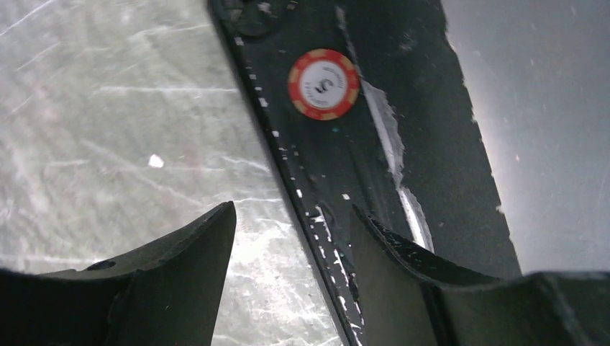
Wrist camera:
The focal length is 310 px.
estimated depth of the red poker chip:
0.182 m
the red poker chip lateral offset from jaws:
right by 0.016 m
